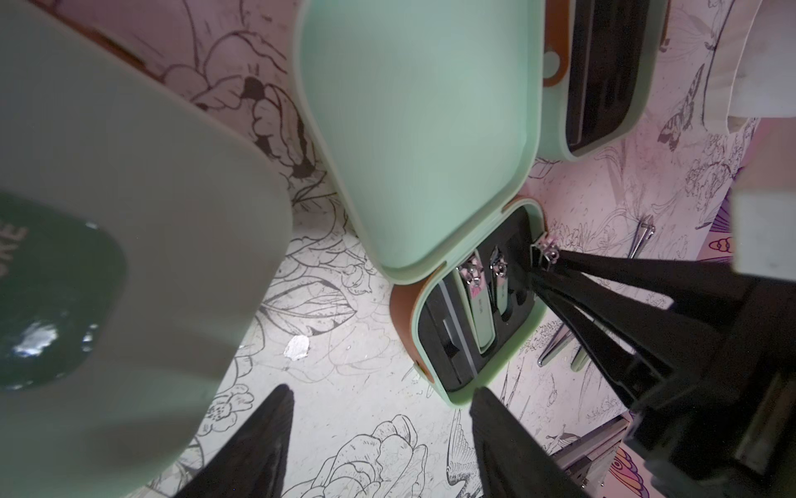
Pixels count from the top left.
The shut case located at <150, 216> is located 0.08 m from the end effector's fingertips.
